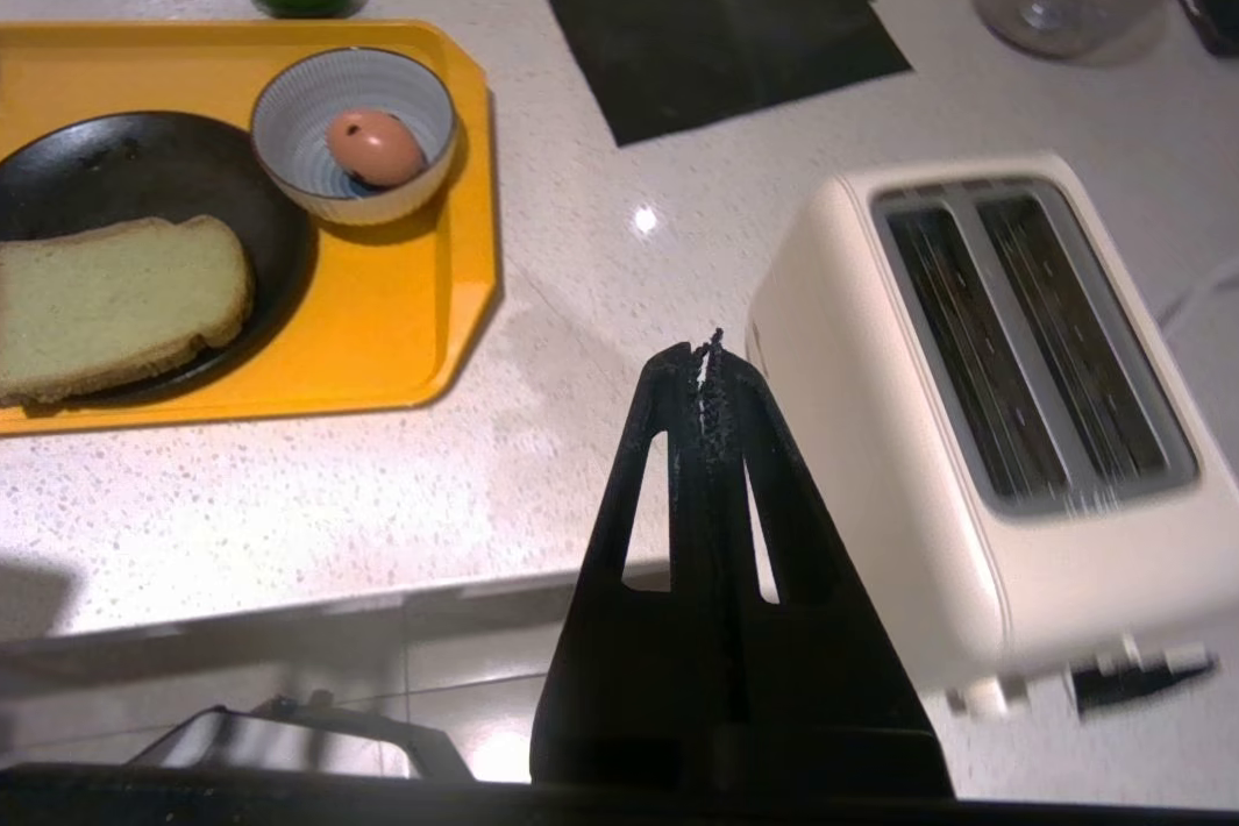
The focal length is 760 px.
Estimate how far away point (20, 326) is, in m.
0.40
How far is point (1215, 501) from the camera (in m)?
0.27
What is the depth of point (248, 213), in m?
0.45
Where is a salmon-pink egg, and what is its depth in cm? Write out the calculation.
Pixel: (376, 146)
Edge pixels: (341, 114), (407, 180)
Apparent size = sqrt((407 - 341)^2 + (180 - 114)^2) = 93 px
Real size: about 5.3 cm
Distance = focal length * real size / apparent size = 760 * 5.3 / 93 = 43.3 cm
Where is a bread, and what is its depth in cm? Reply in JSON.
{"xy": [111, 305], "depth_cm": 40.9}
